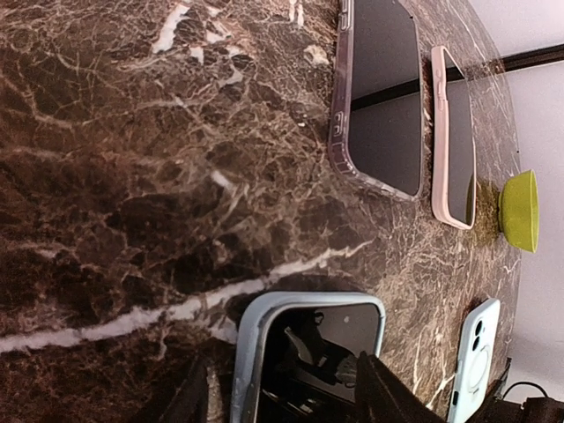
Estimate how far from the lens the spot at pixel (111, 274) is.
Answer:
About 81mm
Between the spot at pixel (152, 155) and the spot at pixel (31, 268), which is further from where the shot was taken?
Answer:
The spot at pixel (152, 155)
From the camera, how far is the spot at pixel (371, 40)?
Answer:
About 146mm
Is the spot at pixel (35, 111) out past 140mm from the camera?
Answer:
No
